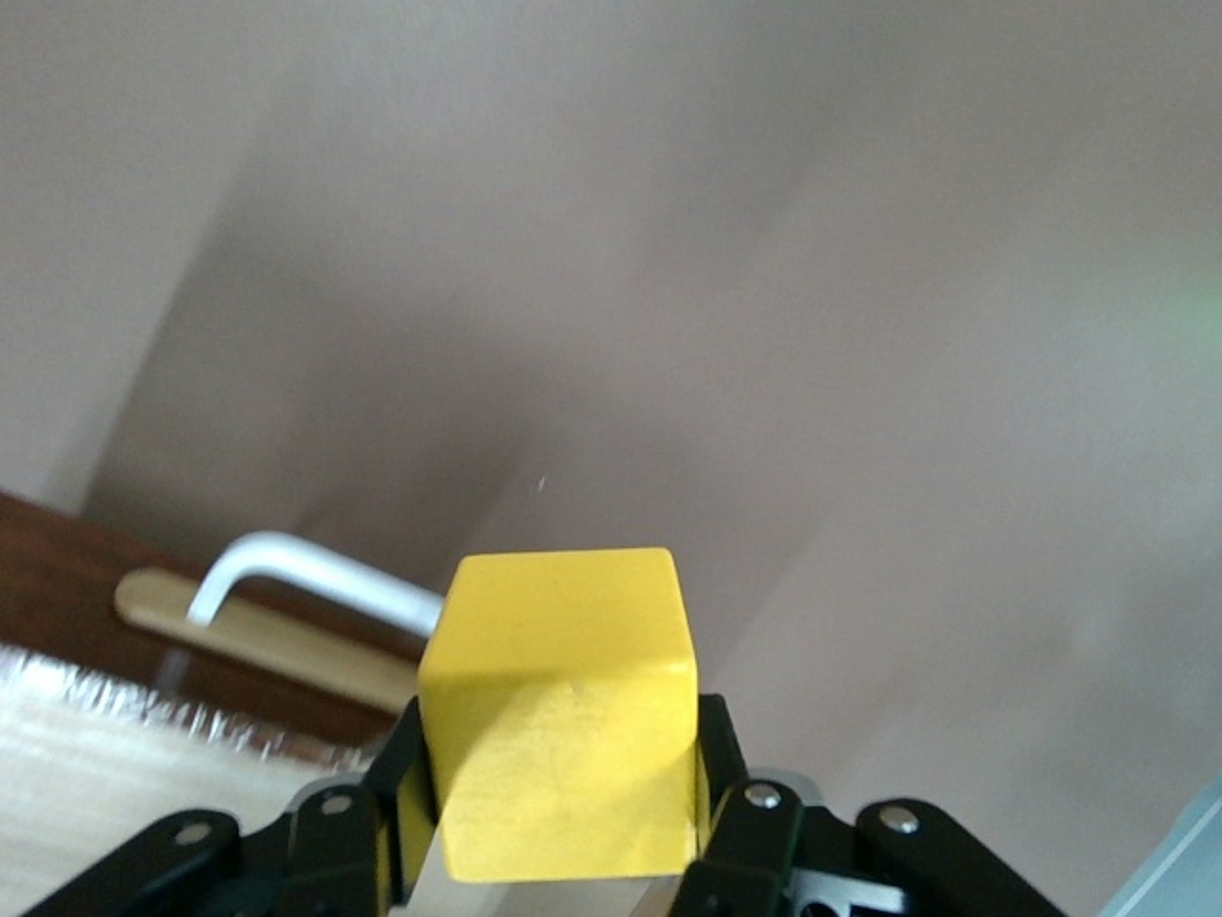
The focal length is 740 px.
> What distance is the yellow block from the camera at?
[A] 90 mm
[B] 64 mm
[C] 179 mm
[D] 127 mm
[D] 127 mm
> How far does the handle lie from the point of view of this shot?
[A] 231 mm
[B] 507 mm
[A] 231 mm
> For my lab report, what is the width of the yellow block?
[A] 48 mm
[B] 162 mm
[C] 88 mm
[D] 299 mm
[A] 48 mm
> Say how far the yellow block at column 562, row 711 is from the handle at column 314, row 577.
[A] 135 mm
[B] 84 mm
[A] 135 mm
